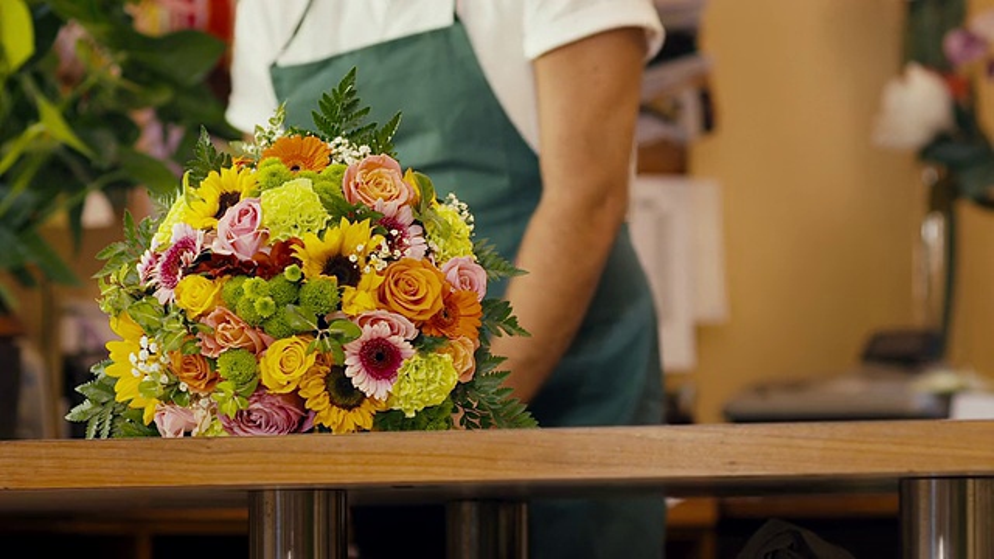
Checking: how far is the yellow sunflower at (126, 365) from the bouquet at (300, 294)? In feet, please. Leave out the unit.
=> 0.6
Estimate the distance from the camera to the pink gerbera daisy at (176, 261). In feet, please. Leave out the unit.
=> 7.3
Please tell me the depth of the yellow sunflower at (126, 365) as seen from the camera. In feet, please. Leave out the unit.
=> 7.4
